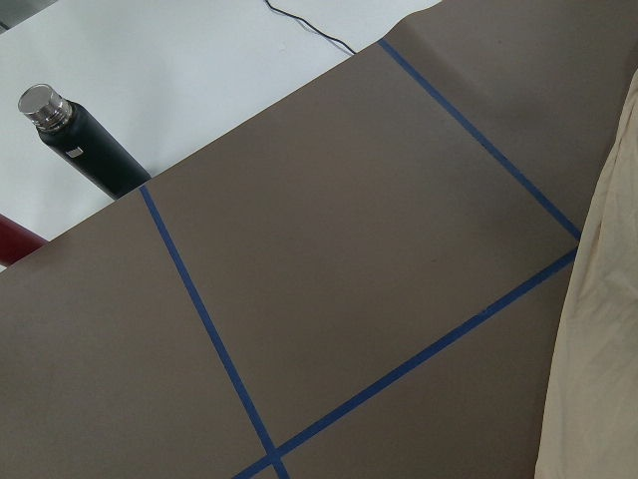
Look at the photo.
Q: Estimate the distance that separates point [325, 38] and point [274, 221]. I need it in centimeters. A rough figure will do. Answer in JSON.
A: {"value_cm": 43}
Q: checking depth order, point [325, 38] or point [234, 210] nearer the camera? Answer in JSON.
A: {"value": "point [234, 210]"}
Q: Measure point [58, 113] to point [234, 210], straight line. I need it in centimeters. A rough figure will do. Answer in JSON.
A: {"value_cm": 26}
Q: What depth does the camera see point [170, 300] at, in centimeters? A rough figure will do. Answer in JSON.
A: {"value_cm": 57}
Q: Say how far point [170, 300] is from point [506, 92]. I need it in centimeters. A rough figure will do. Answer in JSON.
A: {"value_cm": 50}
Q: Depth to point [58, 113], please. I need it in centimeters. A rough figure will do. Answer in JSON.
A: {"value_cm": 60}
